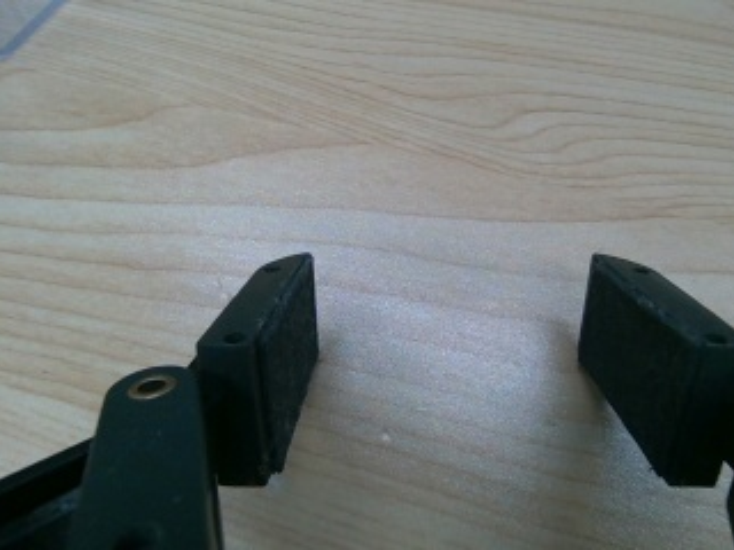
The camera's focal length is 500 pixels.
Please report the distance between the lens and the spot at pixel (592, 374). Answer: 3.9 in
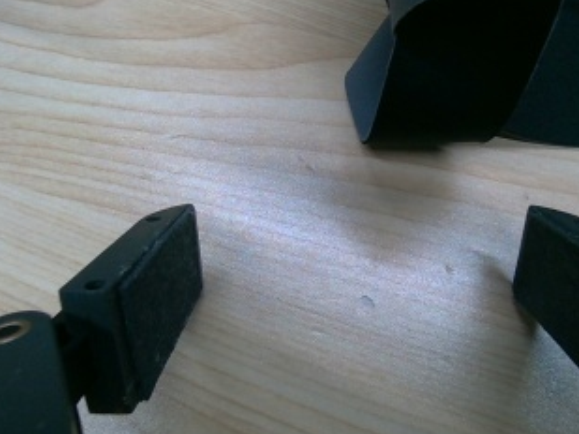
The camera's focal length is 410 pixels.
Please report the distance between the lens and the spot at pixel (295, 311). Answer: 4.0 in
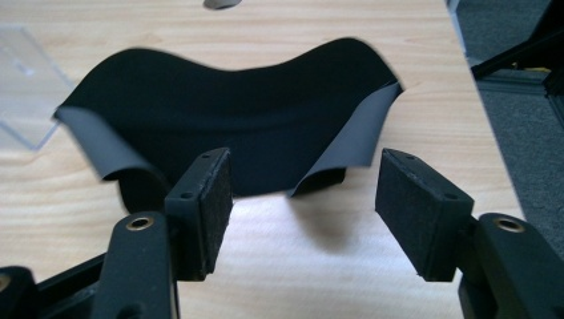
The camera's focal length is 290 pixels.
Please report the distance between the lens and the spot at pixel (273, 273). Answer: 6.1 in
